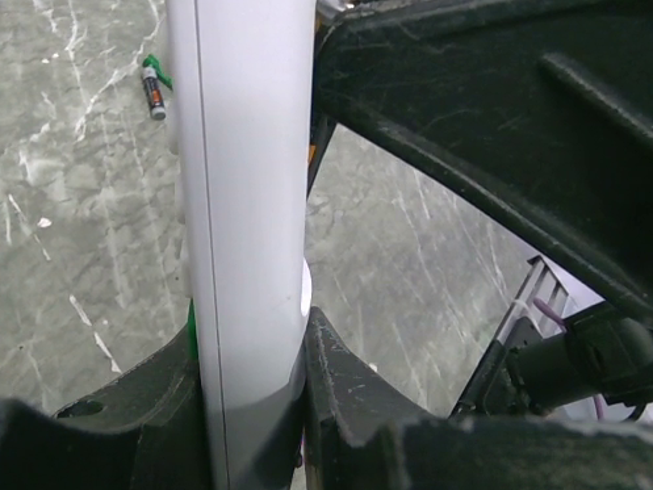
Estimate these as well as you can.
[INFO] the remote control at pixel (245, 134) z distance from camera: 6.6cm
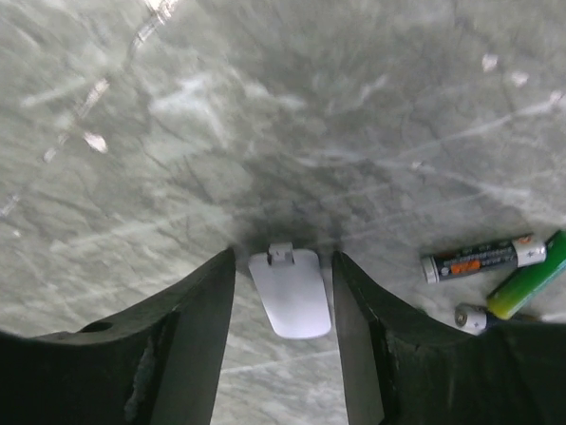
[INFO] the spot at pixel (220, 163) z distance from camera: 12.5cm
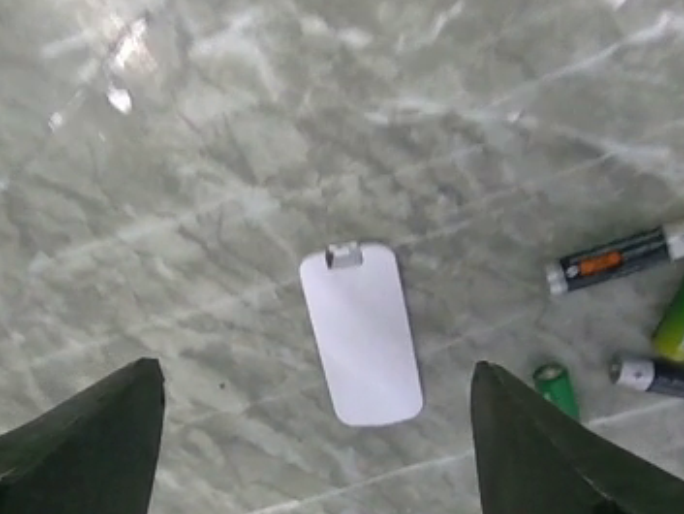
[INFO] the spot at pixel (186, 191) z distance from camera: 21.5cm
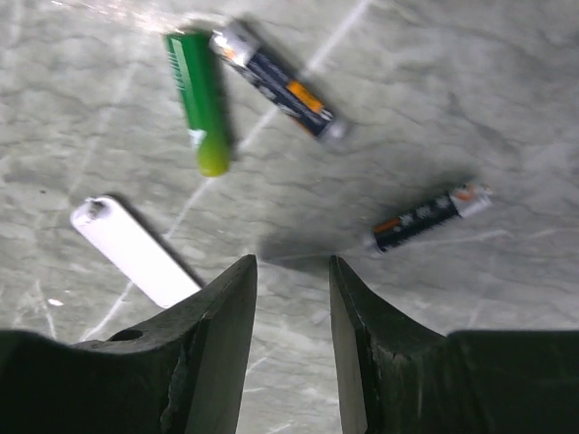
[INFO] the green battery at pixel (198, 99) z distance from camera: 11.2cm
